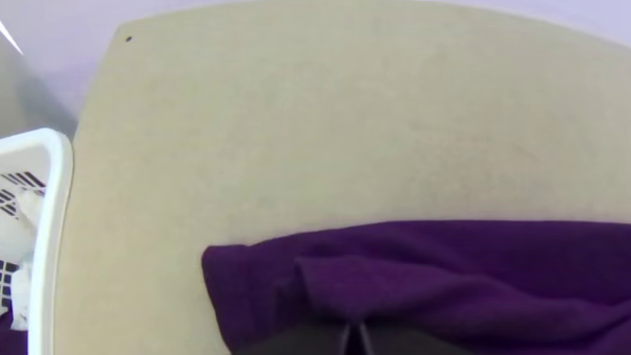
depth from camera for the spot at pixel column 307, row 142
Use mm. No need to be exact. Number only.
238

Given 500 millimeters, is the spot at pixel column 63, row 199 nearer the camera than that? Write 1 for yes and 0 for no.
1

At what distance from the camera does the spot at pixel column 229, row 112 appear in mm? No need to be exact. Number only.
253

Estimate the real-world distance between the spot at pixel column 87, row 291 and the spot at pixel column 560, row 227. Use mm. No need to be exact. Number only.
319

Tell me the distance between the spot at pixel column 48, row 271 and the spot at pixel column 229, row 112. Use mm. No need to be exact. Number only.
187

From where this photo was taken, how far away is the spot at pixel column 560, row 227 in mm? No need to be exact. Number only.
178

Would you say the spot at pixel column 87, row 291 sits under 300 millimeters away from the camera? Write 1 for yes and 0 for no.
1

